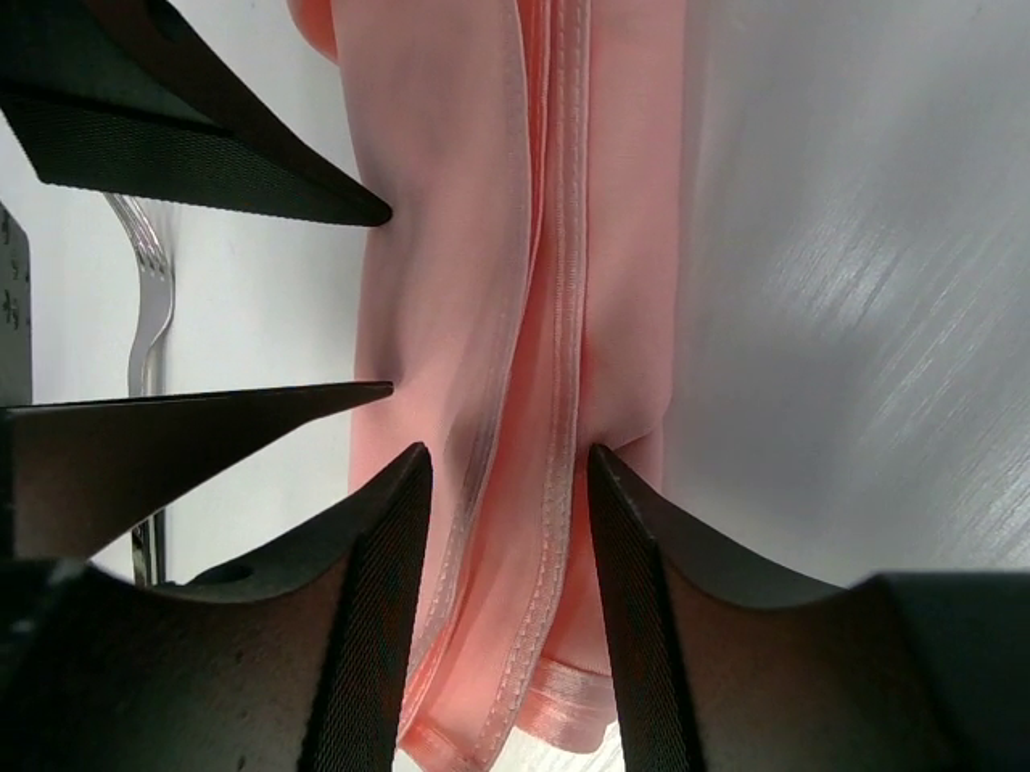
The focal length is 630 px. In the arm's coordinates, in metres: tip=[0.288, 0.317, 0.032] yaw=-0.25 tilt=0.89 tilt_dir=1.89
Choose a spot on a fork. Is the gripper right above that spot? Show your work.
Fork: at (152, 258)
Where the gripper would land: (505, 461)
Offset right in the picture ≈ -0.177 m
Offset up in the picture ≈ 0.052 m
Picture right, in the arm's axes = (cos(yaw), sin(yaw)) = (cos(-0.25), sin(-0.25)) = (0.969, -0.247)
Picture up, in the arm's axes = (-sin(yaw), cos(yaw)) = (0.247, 0.969)
Move = offset right × picture right + offset up × picture up = -0.177 × (0.969, -0.247) + 0.052 × (0.247, 0.969) = (-0.159, 0.094) m
Goal = tip + move = (0.288, 0.317) + (-0.159, 0.094) = (0.129, 0.411) m
Distance to move = √((-0.159)² + 0.094²) = 0.185 m
Lined up (within 0.02 m)? 0.185 ≥ 0.02, so no
